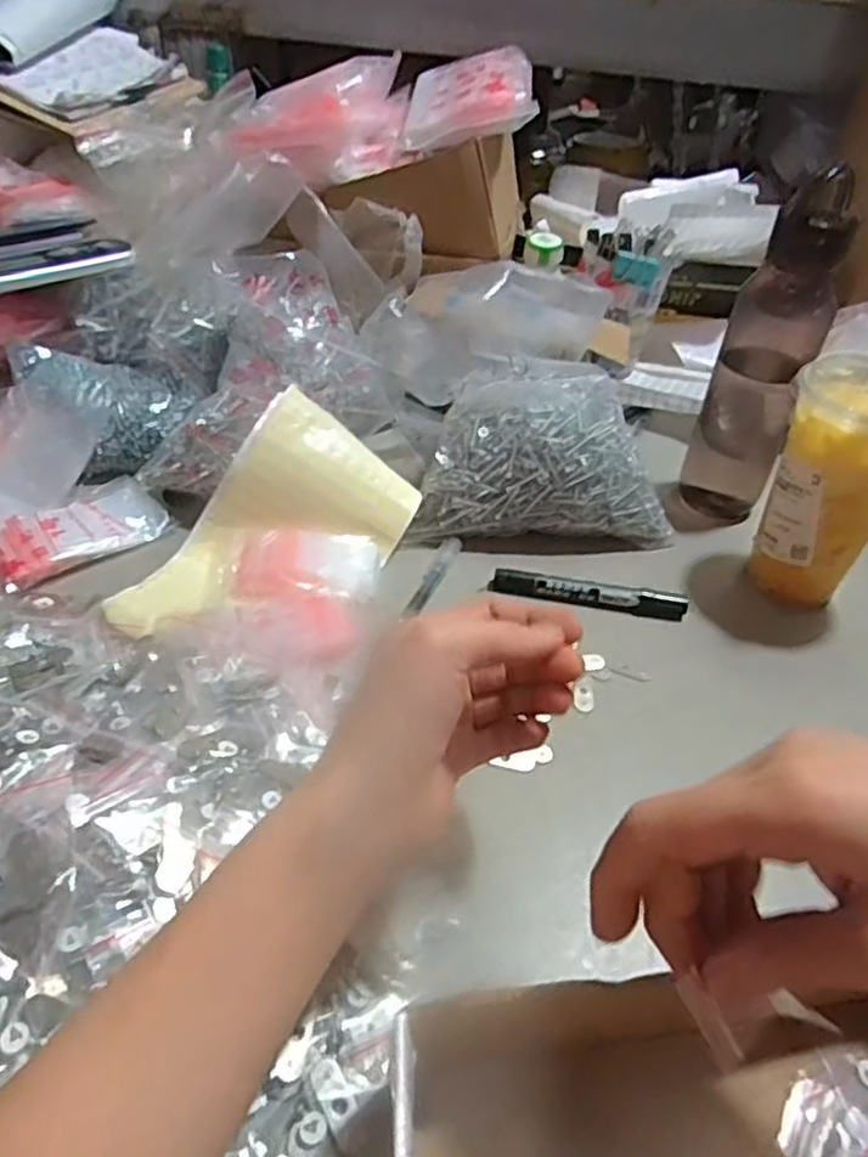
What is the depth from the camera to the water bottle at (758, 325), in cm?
57.2
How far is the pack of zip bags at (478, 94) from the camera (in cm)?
69.7
